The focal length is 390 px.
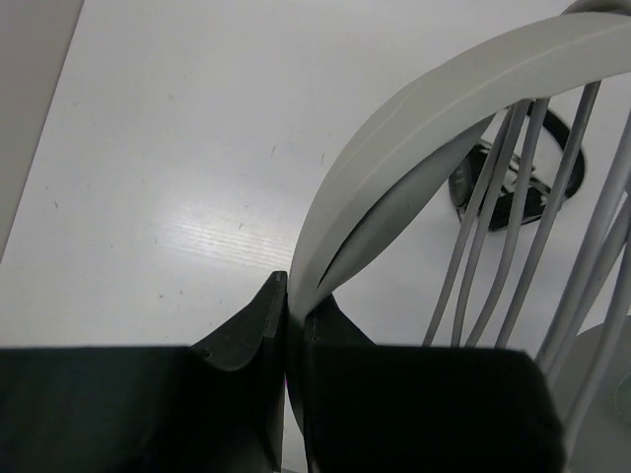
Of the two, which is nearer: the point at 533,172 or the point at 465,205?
the point at 465,205

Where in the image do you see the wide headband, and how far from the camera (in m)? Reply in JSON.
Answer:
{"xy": [433, 108], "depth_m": 0.081}

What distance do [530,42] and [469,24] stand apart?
0.528 metres

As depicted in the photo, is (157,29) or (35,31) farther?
(157,29)

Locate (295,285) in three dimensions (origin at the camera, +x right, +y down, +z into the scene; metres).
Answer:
(-0.005, 0.012, 0.105)

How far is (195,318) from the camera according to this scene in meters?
0.482

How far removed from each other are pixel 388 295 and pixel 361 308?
38 millimetres

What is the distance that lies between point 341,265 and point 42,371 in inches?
2.93

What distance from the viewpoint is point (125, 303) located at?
0.485 m

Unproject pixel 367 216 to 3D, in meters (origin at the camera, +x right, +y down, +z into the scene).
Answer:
(0.013, -0.006, 0.095)

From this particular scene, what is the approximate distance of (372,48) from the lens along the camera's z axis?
51.2 centimetres

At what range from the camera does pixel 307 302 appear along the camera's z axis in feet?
0.339

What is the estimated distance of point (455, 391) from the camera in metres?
0.031

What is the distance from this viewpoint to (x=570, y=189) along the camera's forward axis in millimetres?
463

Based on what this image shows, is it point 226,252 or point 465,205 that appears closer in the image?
point 465,205

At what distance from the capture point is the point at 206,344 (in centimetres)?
8.1

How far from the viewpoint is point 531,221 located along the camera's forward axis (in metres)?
0.461

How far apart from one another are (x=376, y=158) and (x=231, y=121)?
1.501ft
